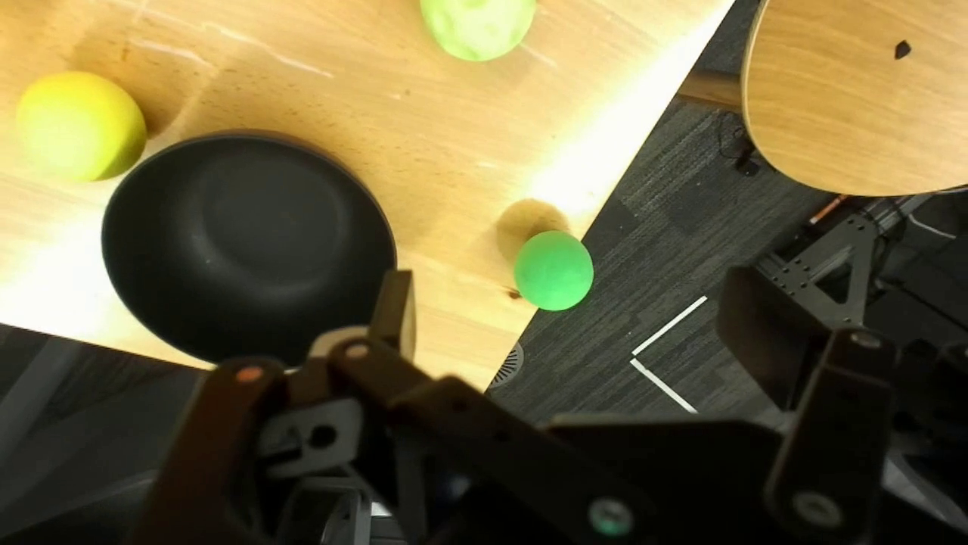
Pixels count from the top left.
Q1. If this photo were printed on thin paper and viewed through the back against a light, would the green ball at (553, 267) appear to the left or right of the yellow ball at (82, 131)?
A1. left

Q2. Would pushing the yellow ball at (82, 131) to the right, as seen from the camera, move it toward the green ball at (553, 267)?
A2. yes

